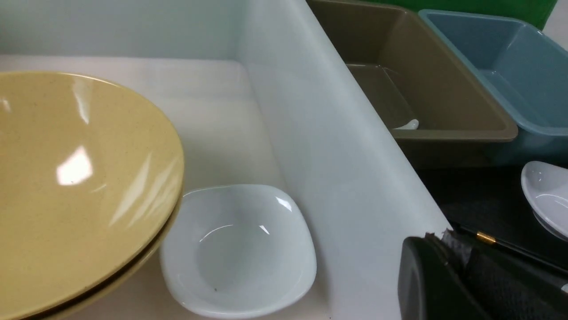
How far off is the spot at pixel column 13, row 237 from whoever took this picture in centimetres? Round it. ~31 centimetres
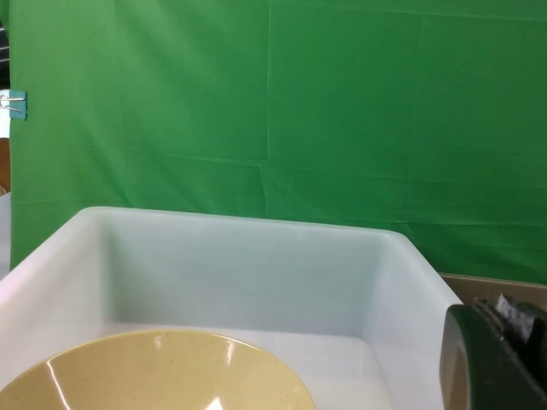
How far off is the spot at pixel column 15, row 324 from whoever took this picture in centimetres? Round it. ~43 centimetres
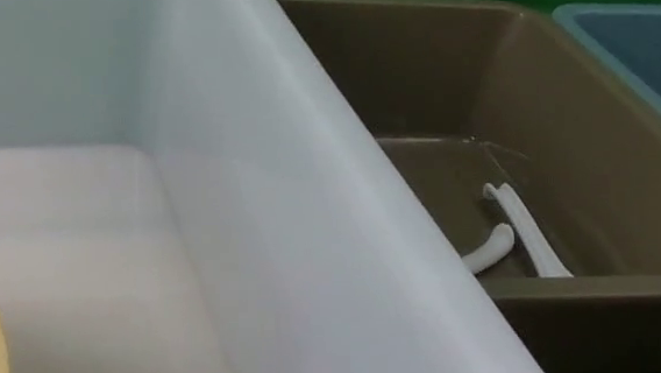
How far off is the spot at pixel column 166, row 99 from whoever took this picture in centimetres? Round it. ~62 centimetres
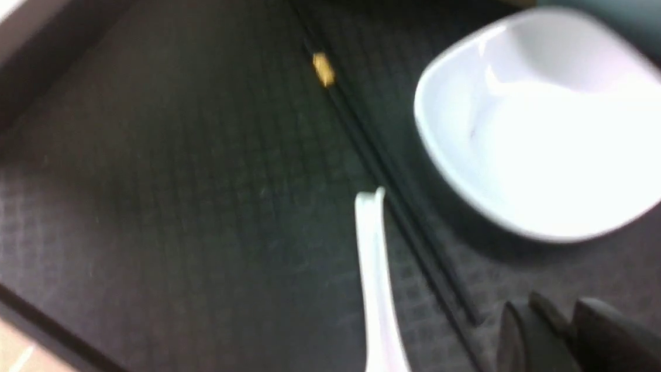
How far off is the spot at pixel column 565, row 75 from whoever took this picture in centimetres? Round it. ~29 centimetres
